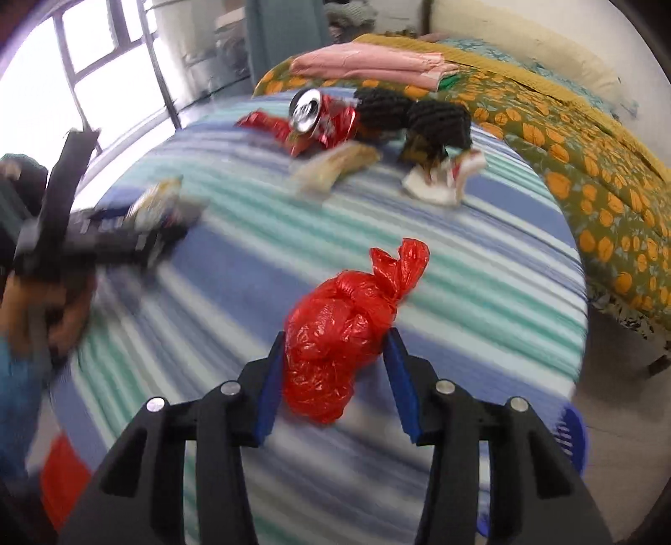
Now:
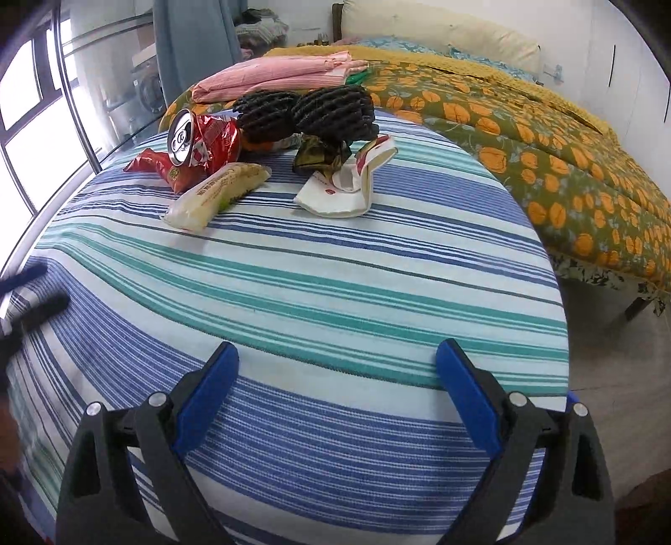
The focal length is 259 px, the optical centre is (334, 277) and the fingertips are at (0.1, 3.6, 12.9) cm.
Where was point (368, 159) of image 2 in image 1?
[462, 166]
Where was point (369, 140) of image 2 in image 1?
[463, 149]
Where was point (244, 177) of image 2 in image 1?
[361, 156]
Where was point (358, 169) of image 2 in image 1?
[453, 172]
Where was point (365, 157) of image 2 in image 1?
[460, 163]
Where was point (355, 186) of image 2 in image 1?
[448, 183]
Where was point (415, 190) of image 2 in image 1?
[494, 198]
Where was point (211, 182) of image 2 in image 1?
[337, 154]
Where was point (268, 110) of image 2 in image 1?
[387, 107]
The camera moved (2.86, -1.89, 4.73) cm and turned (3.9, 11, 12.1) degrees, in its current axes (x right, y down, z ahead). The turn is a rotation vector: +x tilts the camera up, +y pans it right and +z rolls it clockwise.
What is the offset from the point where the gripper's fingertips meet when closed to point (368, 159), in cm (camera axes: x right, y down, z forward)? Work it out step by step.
In image 1: (462, 166)
Lens distortion: too large to triangulate
Depth ≈ 14.7 cm
Right of the camera ≈ 2.1 cm
Down from the camera ≈ -7.3 cm
From the fingertips = (right, down, depth) - fingertips = (2.1, -7.3, 14.7) - (0.1, 3.6, 12.9) = (2.0, -10.9, 1.8) cm
Would the fingertips close on that exact spot? no
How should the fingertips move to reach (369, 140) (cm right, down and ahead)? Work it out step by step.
In image 1: (463, 149)
Lens distortion: too large to triangulate
Depth ≈ 17.4 cm
Right of the camera ≈ 2.6 cm
Down from the camera ≈ -10.3 cm
From the fingertips = (right, down, depth) - fingertips = (2.6, -10.3, 17.4) - (0.1, 3.6, 12.9) = (2.5, -13.9, 4.5) cm
Would the fingertips close on that exact spot? no
